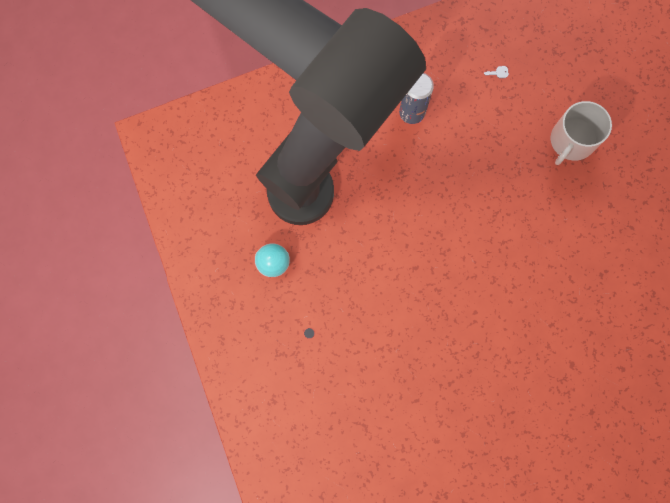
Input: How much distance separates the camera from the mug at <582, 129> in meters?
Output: Around 1.5 m.
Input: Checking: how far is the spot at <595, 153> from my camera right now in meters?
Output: Looks like 1.5 m.
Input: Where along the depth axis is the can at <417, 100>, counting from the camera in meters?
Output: It's 1.4 m away.
